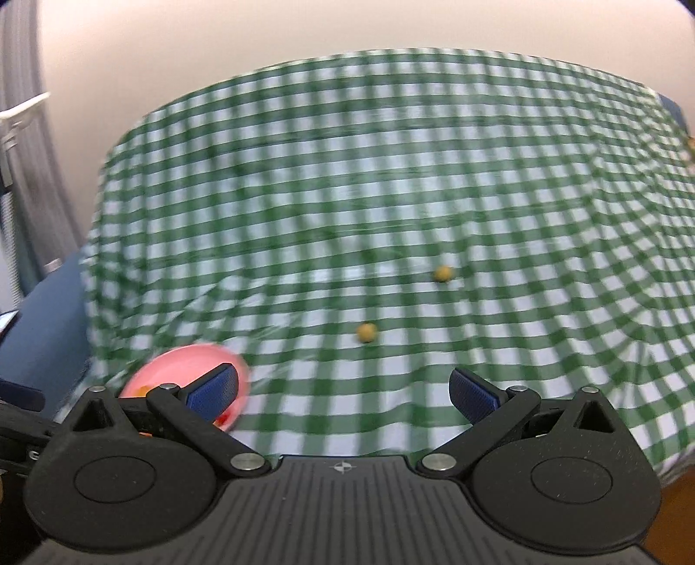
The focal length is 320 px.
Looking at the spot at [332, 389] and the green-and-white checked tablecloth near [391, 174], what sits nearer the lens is the spot at [332, 389].
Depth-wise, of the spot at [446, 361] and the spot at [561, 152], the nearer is the spot at [446, 361].
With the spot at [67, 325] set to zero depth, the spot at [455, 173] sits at 23 centimeters.
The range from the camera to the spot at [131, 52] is 61 centimeters.
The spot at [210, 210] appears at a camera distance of 65 centimeters.
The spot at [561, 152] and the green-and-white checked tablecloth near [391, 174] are 41 centimeters apart.
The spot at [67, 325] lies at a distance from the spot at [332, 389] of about 45 centimeters.
